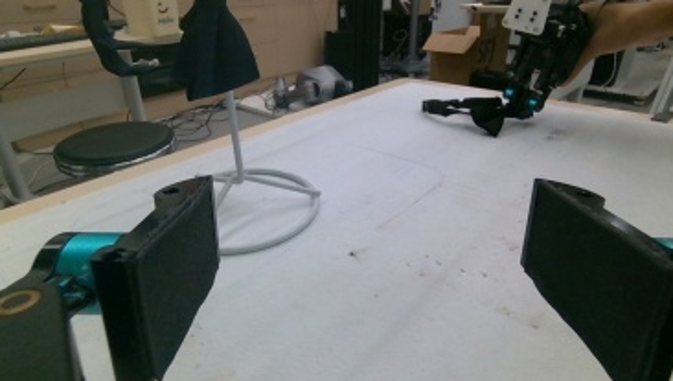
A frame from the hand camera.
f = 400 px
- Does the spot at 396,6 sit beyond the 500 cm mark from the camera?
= nope
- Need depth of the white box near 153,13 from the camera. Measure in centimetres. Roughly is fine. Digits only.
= 140
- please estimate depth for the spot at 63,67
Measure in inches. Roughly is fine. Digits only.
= 82
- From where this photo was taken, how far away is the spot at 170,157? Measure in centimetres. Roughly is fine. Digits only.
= 48
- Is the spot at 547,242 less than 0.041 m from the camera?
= nope
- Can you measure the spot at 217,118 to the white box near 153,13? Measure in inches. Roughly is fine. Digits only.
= 48
